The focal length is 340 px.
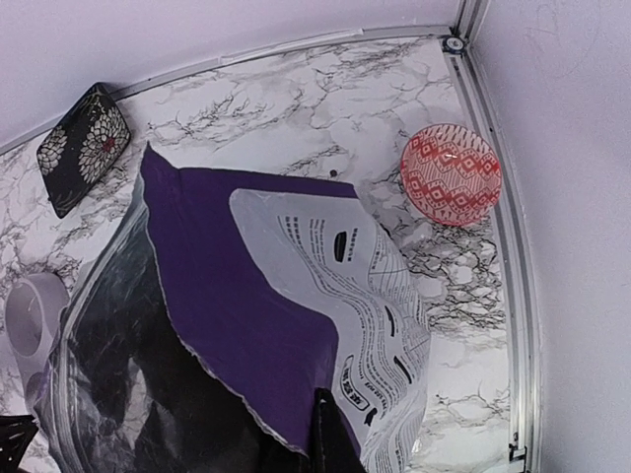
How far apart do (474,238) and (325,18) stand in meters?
0.379

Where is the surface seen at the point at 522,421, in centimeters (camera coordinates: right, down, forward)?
(28.6, 25.0, 34.3)

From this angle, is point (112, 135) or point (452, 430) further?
point (112, 135)

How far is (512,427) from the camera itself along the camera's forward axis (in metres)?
0.327

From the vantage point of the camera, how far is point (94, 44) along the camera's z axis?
409mm

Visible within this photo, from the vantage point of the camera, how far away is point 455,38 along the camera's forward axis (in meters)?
0.445

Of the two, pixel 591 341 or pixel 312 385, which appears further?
pixel 591 341

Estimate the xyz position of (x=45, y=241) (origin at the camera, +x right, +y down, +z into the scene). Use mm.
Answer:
(-465, 14, 482)

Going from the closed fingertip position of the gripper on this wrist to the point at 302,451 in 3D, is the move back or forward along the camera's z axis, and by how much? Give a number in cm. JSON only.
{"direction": "back", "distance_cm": 2.7}

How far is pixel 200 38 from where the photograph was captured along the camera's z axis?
45.4 cm

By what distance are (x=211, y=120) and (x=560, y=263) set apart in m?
0.506

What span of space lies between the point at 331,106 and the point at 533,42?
0.279 meters

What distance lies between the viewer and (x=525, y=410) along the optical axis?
1.146 ft

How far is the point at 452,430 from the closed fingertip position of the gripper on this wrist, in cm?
35.1

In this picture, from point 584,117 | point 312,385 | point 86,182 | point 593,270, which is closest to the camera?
point 312,385

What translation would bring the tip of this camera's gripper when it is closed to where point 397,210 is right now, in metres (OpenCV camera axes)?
(0.107, -0.080, 0.304)

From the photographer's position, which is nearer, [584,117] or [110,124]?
[584,117]

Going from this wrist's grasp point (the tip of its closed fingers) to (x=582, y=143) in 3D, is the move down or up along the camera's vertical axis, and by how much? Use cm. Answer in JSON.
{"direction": "up", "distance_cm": 14.4}

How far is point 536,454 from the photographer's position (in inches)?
13.15

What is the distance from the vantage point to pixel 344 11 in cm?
43.0

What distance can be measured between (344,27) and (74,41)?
0.430 meters

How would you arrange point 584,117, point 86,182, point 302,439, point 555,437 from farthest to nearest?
point 86,182
point 555,437
point 584,117
point 302,439

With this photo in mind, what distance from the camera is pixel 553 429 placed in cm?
32.5

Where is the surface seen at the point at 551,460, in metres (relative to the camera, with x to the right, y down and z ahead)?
(0.338, 0.314, 0.312)

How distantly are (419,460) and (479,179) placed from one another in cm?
34.8

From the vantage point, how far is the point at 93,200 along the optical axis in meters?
0.476

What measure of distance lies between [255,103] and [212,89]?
0.271 feet
